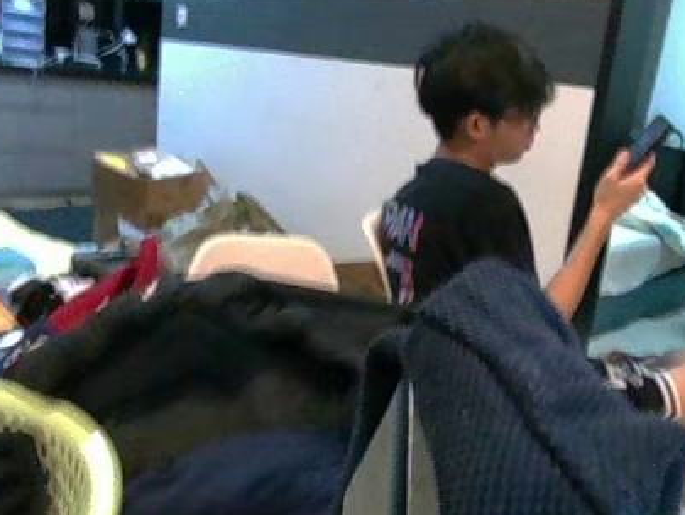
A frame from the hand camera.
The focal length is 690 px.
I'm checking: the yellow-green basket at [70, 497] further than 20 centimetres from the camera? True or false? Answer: true
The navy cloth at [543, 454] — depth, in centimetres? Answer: I'd say 6.9 centimetres.
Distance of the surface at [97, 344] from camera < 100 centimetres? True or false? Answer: true
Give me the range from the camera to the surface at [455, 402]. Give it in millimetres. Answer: Depth: 77 millimetres.
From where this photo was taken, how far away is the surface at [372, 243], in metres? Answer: Around 1.296 metres.
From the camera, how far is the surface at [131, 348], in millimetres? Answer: The depth is 527 millimetres.
